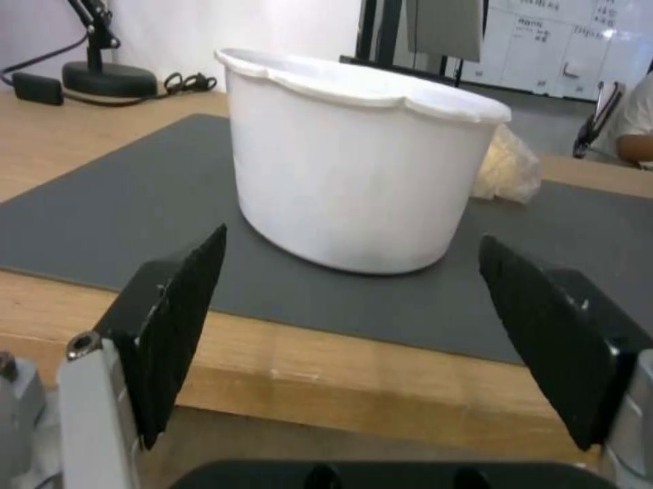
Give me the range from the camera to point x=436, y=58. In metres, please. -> 2.550 m
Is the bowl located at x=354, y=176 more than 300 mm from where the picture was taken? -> no
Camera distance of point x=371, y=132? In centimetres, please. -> 18.1 cm
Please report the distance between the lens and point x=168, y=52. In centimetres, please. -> 76.4 cm
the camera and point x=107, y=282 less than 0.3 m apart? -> yes
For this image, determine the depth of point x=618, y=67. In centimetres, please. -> 260.4 cm
